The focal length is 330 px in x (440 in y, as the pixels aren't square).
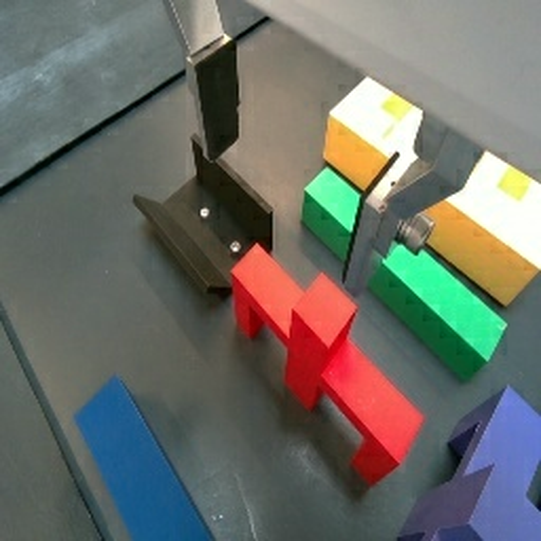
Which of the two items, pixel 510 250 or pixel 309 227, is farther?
pixel 309 227

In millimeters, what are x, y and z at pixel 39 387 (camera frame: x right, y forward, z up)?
(-201, 291, -79)

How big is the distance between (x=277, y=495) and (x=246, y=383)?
7.3 cm

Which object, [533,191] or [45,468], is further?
[533,191]

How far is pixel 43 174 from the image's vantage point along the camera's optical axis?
402 mm

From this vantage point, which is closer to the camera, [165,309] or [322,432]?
[322,432]

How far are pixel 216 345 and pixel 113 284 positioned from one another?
0.121m

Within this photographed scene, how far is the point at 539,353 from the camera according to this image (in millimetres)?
304

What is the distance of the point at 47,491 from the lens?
238mm

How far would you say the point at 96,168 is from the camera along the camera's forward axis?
0.406m

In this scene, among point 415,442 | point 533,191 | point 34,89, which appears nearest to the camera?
point 415,442

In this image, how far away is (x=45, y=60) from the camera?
49.1 cm

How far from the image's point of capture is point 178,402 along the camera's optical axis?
11.22 inches

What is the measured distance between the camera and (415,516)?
0.231 metres

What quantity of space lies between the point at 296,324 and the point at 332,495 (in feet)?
0.381

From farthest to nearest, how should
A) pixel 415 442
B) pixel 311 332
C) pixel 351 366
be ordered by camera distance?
pixel 415 442 → pixel 351 366 → pixel 311 332

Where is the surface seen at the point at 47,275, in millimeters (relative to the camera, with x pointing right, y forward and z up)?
(-225, 339, -4)

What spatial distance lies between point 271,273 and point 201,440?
0.119 metres

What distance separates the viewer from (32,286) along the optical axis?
13.14 inches

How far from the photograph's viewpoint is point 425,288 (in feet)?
0.957

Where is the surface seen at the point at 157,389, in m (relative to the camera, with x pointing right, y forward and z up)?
(-0.094, 0.290, -0.079)

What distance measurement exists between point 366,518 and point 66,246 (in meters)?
0.351

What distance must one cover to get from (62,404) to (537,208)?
45.4 cm
